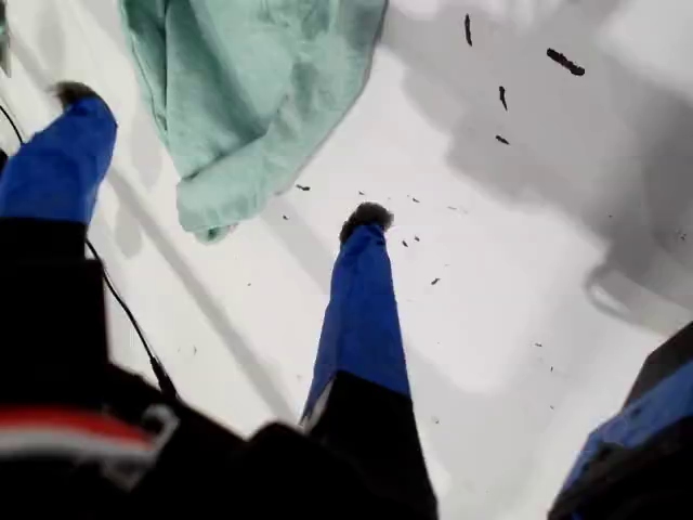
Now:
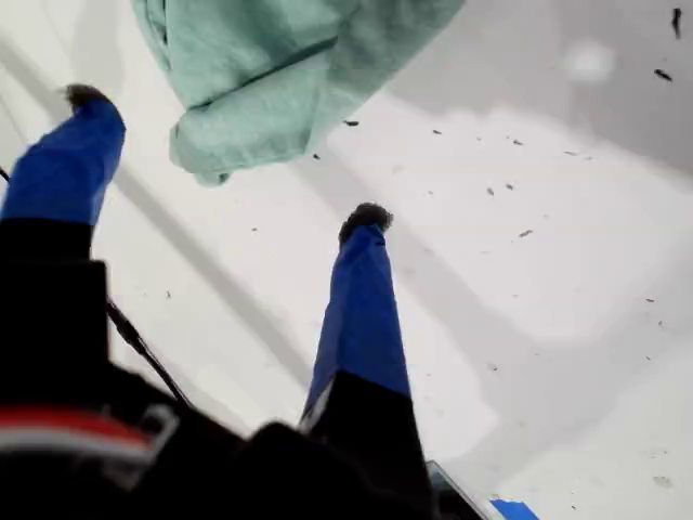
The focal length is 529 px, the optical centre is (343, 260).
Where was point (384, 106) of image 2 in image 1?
[324, 174]
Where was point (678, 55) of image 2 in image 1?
[509, 124]
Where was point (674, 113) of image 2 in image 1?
[516, 170]
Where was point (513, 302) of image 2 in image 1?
[439, 349]
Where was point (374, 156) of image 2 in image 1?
[321, 216]
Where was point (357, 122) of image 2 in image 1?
[309, 188]
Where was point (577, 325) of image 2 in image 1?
[492, 372]
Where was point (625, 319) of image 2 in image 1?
[526, 364]
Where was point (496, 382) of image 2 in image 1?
[441, 436]
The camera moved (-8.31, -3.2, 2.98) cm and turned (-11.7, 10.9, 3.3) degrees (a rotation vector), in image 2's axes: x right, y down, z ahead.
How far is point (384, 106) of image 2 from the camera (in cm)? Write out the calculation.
In image 1: (324, 174)
Lens distortion: small
With the camera's turn undone = (324, 174) rotated by (11.7, -10.9, -3.3) degrees = (208, 58)
Shift in x = 208 - 384 = -176 px
Pixels from centre = 208 - 343 = -135 px
Depth = (focal length · move right - pixels from centre · move ahead) / shift = (529 · (-8.31) - (-135) · 2.98) / (-176) = (-4395.99 - (-402.3)) / (-176) = -3993.69 / (-176) = 22.7 cm
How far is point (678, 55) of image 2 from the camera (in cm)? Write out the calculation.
In image 1: (509, 124)
Lens distortion: small
With the camera's turn undone = (509, 124) rotated by (11.7, -10.9, -3.3) degrees = (400, 2)
Shift in x = 400 - 678 = -278 px
Pixels from centre = 400 - 343 = 57 px
Depth = (focal length · move right - pixels from centre · move ahead) / shift = (529 · (-8.31) - 57 · 2.98) / (-278) = (-4395.99 - 169.86) / (-278) = -4565.85 / (-278) = 16.4 cm
